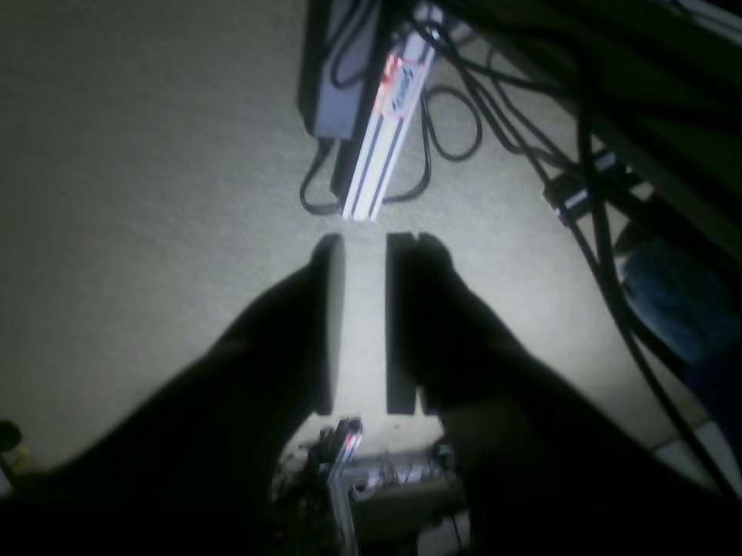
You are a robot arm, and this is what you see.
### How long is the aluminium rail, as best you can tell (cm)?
Approx. 27.5 centimeters.

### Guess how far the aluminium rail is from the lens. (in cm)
Approx. 57.5 centimeters.

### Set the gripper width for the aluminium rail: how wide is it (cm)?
Approx. 5.4 centimeters.

